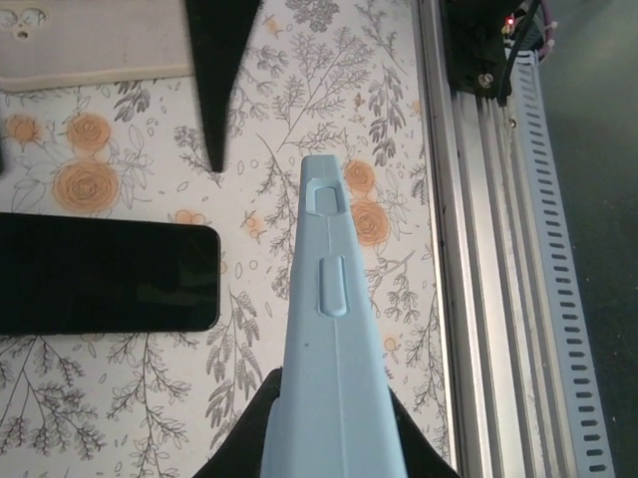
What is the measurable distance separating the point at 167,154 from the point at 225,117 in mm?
184

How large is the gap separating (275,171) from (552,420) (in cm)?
29.7

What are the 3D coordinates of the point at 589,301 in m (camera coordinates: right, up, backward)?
(0.250, -0.058, -0.398)

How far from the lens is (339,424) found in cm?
5.2

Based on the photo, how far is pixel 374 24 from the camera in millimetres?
417

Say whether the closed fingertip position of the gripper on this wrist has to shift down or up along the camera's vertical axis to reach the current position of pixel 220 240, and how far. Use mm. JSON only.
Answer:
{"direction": "up", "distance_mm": 33}

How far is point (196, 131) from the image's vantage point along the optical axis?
32.0 centimetres

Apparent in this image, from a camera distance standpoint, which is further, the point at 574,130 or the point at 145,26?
the point at 574,130

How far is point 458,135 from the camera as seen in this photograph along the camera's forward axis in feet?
1.351

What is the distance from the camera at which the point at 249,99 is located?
1.128 feet

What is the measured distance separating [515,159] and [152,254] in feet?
1.131

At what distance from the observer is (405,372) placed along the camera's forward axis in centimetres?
31.9

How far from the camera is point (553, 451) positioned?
338 mm

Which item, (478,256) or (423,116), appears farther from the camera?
(423,116)

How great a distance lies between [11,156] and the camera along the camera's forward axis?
10.67 inches

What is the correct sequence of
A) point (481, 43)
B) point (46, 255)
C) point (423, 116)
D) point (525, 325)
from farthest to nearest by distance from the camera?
point (481, 43) > point (423, 116) > point (525, 325) > point (46, 255)

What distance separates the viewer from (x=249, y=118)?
1.111 feet

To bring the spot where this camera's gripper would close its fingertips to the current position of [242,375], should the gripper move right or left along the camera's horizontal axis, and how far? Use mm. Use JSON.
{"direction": "left", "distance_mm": 51}

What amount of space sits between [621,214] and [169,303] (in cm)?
45.3

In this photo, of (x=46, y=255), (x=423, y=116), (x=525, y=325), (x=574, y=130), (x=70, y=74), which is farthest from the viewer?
(x=574, y=130)

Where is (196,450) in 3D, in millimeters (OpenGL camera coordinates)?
(-74, -128, -258)

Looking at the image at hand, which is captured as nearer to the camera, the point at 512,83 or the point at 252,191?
the point at 252,191

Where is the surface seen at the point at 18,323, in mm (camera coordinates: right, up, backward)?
(-169, -47, -239)

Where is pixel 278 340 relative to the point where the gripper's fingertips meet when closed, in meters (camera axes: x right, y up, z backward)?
(-0.029, -0.035, -0.199)

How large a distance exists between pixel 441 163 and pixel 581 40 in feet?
0.988

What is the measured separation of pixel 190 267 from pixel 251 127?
12.3 centimetres

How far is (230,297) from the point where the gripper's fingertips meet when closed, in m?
0.206
